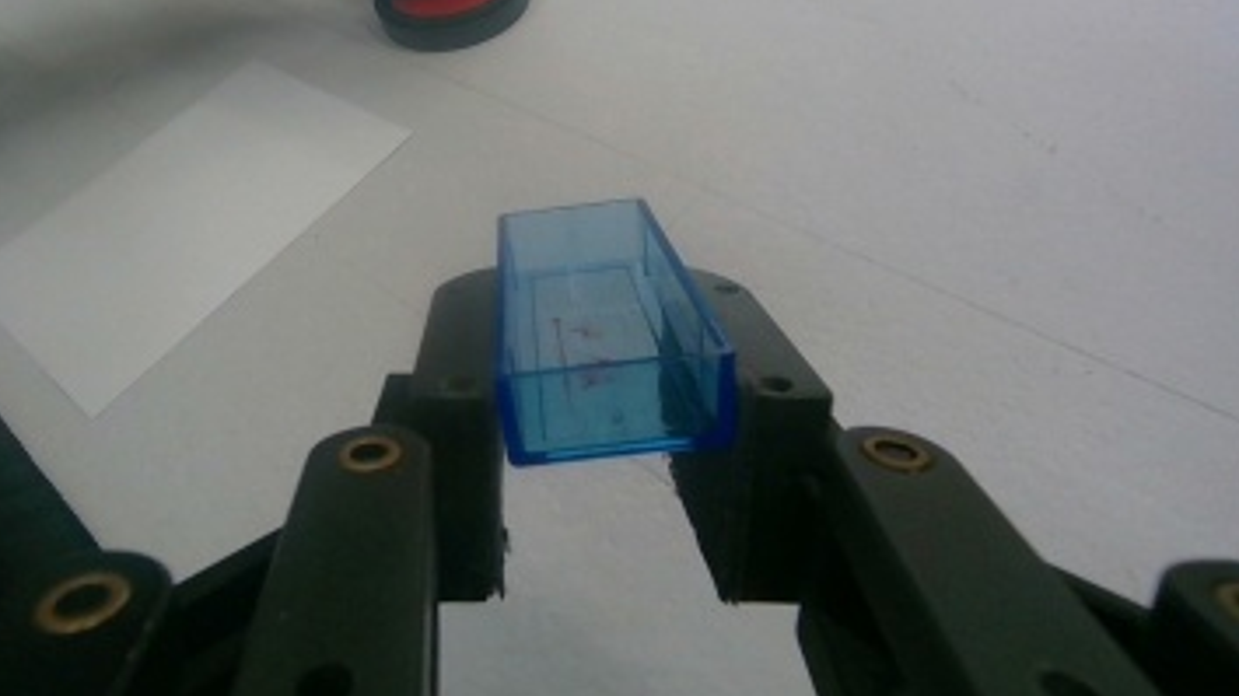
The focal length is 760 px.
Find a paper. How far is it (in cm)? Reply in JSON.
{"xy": [134, 260], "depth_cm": 27.8}
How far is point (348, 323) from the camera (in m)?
0.24
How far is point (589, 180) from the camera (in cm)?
26.2
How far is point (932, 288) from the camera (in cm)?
21.4
